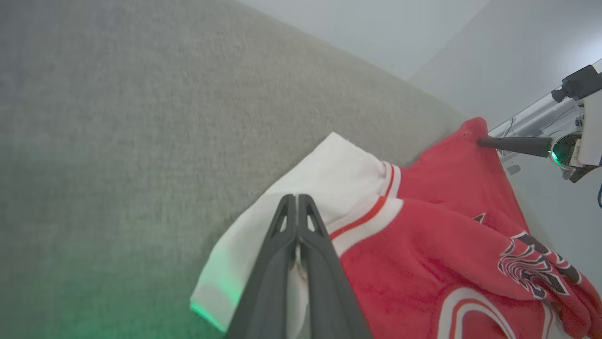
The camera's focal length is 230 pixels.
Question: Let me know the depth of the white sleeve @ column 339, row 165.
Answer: 15.8 cm

